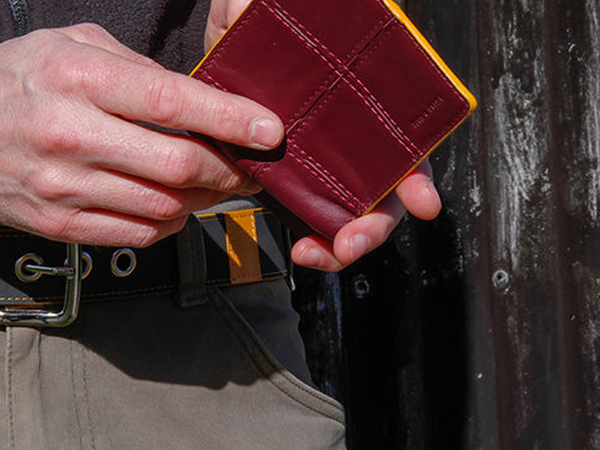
Q1. Figure out the depth difference between pixel (4, 283) and the closer red leather wallet at (335, 85)
A1. 115 mm

Q2. I'd like the distance from the camera to the belt loop at (192, 264).
A2. 732 mm

Q3. What's the range from the camera to the belt buckle?
A3. 690 mm

Q4. Tell me the distance from the camera to pixel (263, 20).
A4. 581 mm

